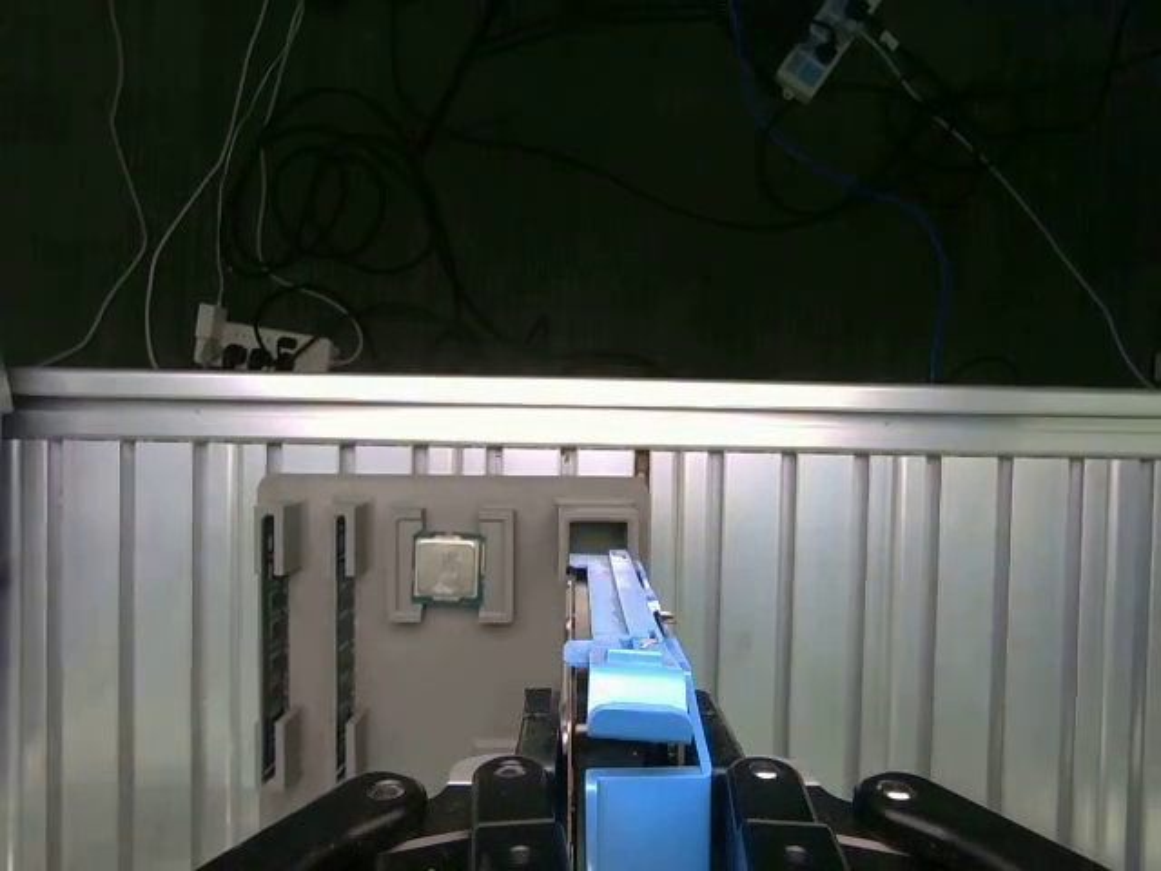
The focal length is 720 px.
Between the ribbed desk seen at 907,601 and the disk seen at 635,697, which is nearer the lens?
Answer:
disk
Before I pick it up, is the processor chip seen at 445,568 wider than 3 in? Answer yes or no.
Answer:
No.
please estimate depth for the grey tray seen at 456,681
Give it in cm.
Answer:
37.8
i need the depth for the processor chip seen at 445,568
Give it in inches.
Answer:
14.4
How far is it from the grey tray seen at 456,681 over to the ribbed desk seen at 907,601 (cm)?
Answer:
24.7
